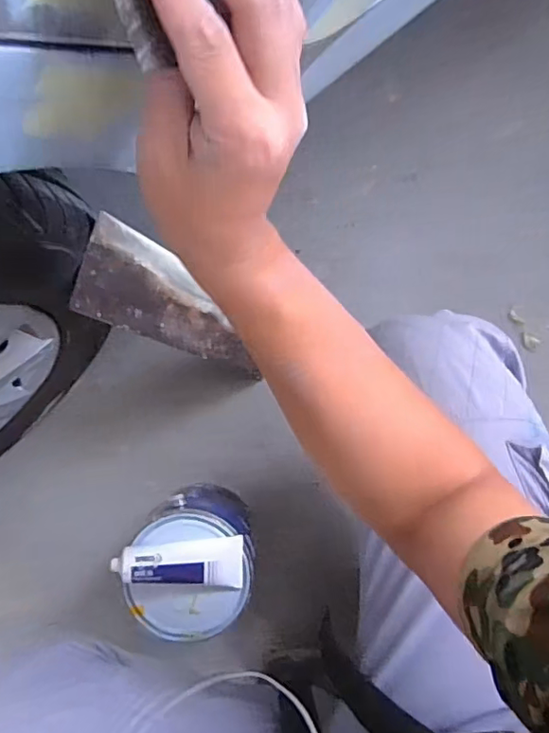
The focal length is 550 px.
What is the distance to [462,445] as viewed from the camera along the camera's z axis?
1.159 feet

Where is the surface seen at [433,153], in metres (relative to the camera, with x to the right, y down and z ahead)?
(0.221, -0.295, 0.769)

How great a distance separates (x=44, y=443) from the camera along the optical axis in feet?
2.63

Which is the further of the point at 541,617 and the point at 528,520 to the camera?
the point at 528,520

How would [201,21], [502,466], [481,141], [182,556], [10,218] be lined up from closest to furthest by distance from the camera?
[201,21]
[10,218]
[502,466]
[182,556]
[481,141]

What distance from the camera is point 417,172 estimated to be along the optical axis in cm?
77.5

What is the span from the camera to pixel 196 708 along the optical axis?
1.641ft

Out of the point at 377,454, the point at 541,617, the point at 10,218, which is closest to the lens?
the point at 541,617

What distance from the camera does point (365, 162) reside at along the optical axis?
0.78m

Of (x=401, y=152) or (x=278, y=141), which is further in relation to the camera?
(x=401, y=152)

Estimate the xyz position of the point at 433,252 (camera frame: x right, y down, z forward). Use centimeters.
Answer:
(22.2, -15.9, 77.2)

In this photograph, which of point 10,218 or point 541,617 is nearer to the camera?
point 541,617

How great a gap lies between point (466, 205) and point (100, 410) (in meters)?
0.59

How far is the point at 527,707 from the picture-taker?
0.26m

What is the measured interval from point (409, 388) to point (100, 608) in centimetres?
64.8

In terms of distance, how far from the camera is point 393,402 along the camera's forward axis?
0.34 metres

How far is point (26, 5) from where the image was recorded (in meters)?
0.20

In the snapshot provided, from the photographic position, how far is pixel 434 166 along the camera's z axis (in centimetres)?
77.0

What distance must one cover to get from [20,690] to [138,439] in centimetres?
33.7

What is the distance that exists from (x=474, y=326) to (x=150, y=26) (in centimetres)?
41.3

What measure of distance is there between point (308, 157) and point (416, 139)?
0.504 feet

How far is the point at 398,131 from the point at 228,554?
1.979ft

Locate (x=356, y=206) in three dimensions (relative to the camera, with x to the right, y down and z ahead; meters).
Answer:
(0.115, -0.224, 0.779)
